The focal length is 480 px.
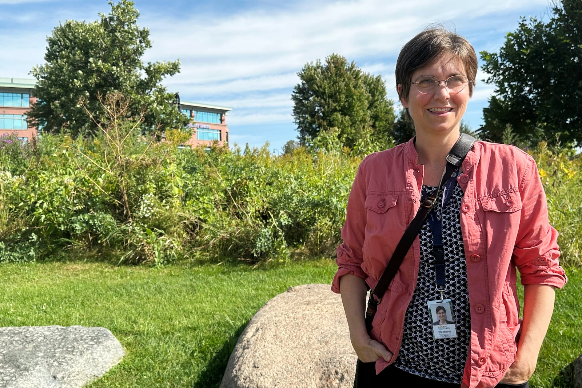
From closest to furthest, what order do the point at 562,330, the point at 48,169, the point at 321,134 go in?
the point at 562,330
the point at 48,169
the point at 321,134

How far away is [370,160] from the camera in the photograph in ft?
6.24

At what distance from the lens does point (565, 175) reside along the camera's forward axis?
771cm

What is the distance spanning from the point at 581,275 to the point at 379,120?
1299 inches

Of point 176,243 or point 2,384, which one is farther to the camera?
point 176,243

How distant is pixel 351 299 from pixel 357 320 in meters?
0.09

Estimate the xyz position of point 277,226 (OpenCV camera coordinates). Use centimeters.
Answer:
(-22, 54, 789)

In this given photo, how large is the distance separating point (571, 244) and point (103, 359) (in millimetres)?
6106

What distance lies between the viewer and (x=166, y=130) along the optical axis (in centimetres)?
1450

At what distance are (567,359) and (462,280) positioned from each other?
114 inches

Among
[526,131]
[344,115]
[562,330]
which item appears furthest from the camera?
[344,115]

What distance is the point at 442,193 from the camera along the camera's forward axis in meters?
1.70

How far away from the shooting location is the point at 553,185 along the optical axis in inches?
296

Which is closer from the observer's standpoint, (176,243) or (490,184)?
(490,184)

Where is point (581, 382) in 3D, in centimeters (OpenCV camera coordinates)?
(186, 120, 309)

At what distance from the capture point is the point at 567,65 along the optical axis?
18484 millimetres

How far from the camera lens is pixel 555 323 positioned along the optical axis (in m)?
4.68

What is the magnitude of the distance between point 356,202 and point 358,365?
0.64m

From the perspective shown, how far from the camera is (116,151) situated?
902 centimetres

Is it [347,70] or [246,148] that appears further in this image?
[347,70]

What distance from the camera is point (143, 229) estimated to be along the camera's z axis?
8.31 meters

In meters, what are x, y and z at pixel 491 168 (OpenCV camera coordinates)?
(0.70, -0.09, 1.68)

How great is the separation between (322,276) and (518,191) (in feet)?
17.4
